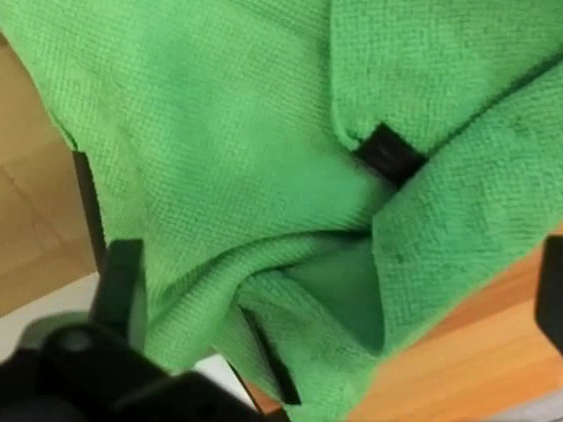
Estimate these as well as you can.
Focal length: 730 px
quick q: the green rag at (223, 55) under 10 centimeters from the cam? Write 1 for yes and 0 for no. 0
Tell me the distance from the camera to the point at (342, 105). Use centimetres. 22.7 centimeters
From where this photo was taken, how far away is the point at (465, 379)? Use centimetres. 30.7 centimeters
In terms of depth, which comes first from the camera: the point at (360, 60) or the point at (267, 397)? The point at (360, 60)
How far back from the lens is the point at (477, 336)? Use centimetres. 29.5 centimeters
